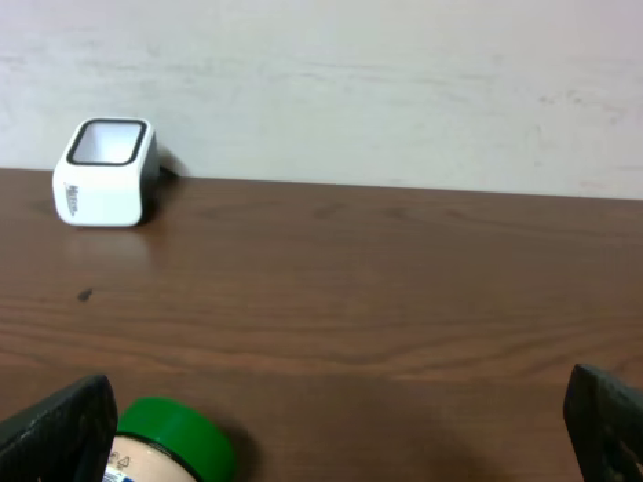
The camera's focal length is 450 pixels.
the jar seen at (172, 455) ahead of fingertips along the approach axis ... 6.7 cm
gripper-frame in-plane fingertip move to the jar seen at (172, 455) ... left by 7.0 cm and down by 9.4 cm
